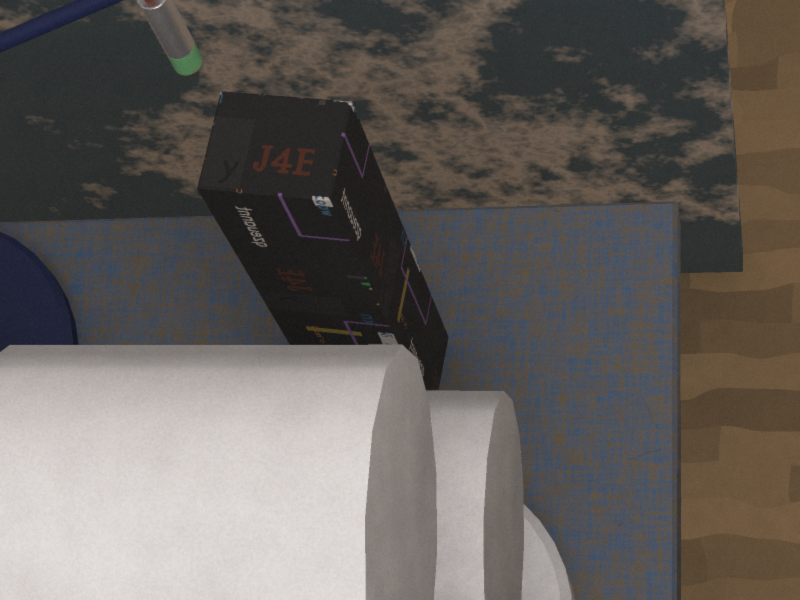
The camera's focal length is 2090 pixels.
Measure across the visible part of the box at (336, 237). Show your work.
Physical span ≈ 6.0 cm
Edges: (248, 274), (397, 213)
Span in the image = √((397 - 248)² + (274 - 213)²) = 161 px
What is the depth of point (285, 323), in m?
0.79
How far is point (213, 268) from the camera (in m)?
0.91
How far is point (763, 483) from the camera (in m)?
1.57
